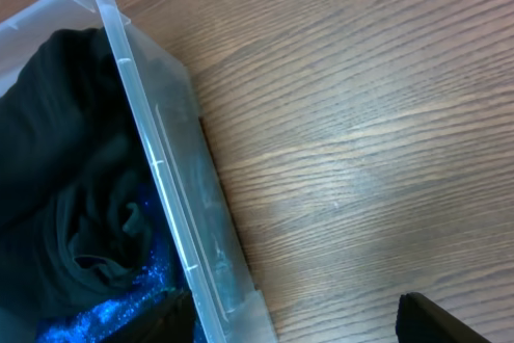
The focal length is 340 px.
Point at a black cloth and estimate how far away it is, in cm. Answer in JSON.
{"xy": [59, 233], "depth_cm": 24.8}
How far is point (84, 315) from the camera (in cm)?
27.4
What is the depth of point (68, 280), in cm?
24.7
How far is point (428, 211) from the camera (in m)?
0.330
